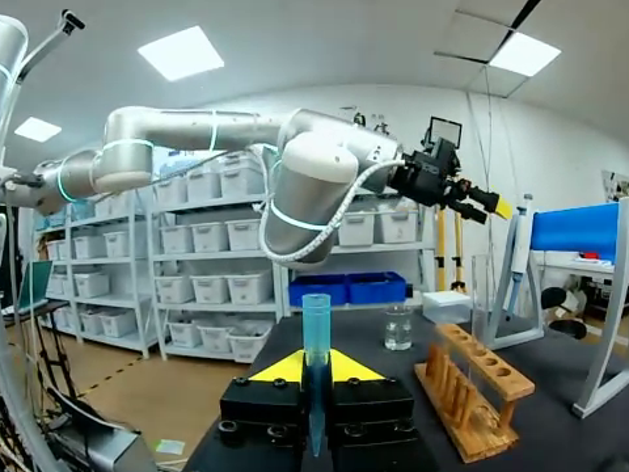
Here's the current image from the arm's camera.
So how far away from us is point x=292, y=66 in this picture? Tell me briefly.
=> About 2.26m from the camera.
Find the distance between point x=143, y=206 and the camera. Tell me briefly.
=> Maybe 2.28m.
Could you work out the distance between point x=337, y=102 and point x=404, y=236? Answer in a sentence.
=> It's about 1.56m.
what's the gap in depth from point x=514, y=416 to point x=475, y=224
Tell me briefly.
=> by 2.20m
